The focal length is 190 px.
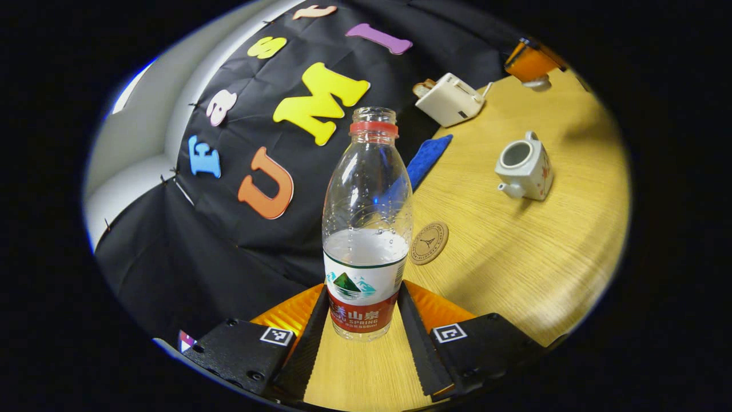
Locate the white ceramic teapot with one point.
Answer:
[523,169]

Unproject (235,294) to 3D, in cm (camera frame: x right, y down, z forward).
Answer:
(-56.9, 42.3, 56.9)

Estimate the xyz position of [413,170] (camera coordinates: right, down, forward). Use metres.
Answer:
(0.156, -0.145, 0.565)

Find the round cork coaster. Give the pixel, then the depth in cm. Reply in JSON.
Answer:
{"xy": [429, 242], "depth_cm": 30.0}

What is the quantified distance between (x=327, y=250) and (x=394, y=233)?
0.140 ft

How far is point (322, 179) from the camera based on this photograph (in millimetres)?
645

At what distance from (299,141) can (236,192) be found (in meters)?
0.411

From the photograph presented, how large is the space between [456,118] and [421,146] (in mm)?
185

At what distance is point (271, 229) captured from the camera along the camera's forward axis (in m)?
0.726

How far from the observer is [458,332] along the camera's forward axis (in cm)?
6.1

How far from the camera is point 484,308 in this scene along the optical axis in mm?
134

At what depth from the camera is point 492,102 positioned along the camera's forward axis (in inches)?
14.36

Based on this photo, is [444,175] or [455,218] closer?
[455,218]

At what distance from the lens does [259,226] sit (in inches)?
28.69

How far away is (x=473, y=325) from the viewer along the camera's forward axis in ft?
0.209

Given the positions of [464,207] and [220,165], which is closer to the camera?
[464,207]

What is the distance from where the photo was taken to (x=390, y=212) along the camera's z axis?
101mm

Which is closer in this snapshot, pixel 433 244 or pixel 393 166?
pixel 393 166

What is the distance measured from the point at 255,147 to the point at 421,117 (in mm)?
682
